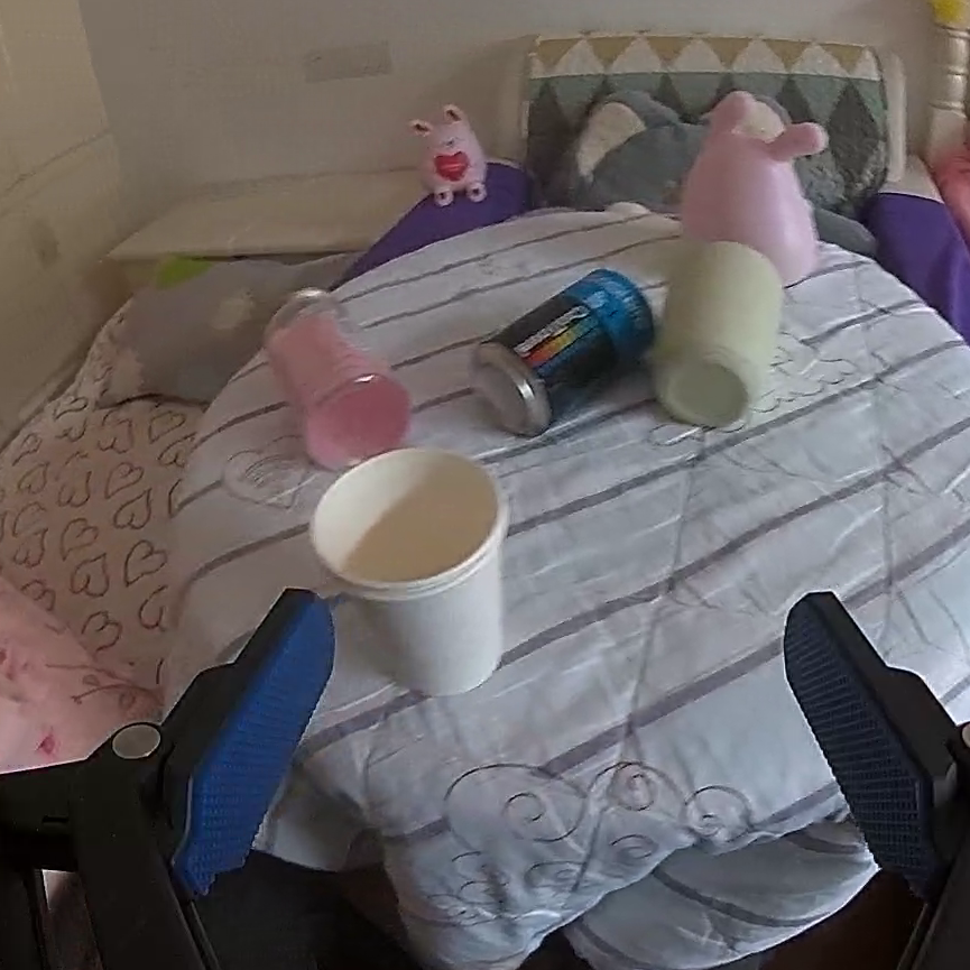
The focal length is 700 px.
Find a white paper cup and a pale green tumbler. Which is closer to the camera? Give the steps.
White paper cup: at (409, 530), depth ≈ 25.2 cm
Pale green tumbler: at (721, 317), depth ≈ 38.1 cm
Depths: 25.2 < 38.1
Closer to the camera: white paper cup
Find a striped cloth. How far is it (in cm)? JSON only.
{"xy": [634, 788], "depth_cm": 24.4}
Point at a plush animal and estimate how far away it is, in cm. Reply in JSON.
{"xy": [453, 160], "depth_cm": 106.7}
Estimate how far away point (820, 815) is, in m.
0.241
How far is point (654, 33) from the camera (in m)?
1.157
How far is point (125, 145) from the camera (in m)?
1.715
